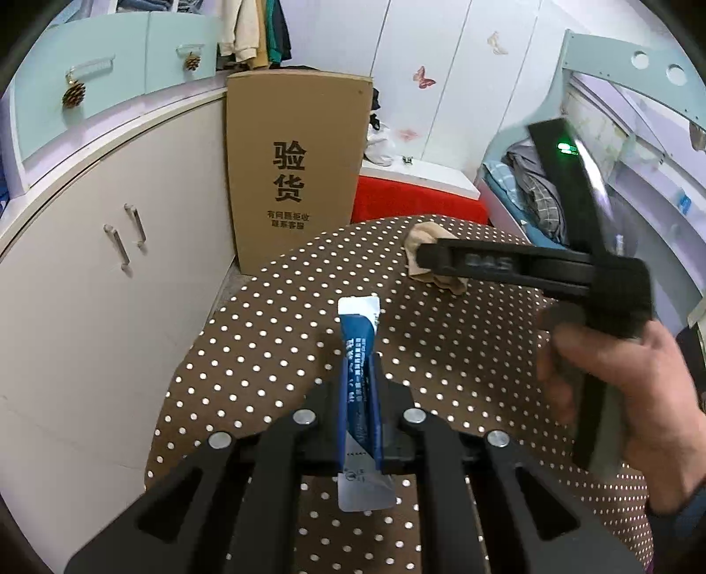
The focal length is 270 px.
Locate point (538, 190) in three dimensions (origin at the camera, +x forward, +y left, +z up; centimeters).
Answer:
(100.9, -87.4, 49.9)

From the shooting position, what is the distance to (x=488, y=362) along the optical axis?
0.597ft

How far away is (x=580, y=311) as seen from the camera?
10.8 centimetres

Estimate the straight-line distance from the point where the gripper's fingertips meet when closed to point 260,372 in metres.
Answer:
0.06

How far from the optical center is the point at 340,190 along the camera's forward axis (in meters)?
0.88

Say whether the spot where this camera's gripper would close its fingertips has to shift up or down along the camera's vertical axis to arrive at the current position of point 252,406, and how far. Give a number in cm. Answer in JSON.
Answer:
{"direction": "down", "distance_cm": 2.8}

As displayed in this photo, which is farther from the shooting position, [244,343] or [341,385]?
[244,343]

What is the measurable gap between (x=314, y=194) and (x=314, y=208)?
5.9 centimetres

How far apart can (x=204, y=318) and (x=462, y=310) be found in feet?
2.88

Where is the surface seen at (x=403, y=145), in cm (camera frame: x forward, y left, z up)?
(138.0, -27.7, 85.7)

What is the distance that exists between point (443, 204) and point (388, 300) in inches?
48.36

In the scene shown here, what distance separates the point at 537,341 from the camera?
20.3 cm

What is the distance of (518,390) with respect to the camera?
0.17 m

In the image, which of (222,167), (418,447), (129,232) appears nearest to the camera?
(418,447)

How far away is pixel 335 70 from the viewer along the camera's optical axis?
41.11 inches

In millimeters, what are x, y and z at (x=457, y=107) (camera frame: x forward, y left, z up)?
(1171, -571, 1048)

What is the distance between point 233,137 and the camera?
2.281 ft

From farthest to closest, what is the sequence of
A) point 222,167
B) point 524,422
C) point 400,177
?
point 400,177 → point 222,167 → point 524,422

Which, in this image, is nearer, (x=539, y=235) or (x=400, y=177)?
(x=539, y=235)

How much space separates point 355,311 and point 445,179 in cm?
137.5

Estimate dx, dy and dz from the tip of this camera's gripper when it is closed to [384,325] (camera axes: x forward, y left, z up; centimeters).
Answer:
(6.0, -2.1, 1.3)

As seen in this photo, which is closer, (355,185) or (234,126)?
(234,126)

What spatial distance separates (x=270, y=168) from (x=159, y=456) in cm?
87.3

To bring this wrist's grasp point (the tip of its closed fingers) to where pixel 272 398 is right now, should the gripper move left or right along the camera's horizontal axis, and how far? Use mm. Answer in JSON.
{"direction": "left", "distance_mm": 47}

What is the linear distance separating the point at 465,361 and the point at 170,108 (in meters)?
0.76

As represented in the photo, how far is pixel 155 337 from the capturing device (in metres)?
0.53

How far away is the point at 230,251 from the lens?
1.02 metres
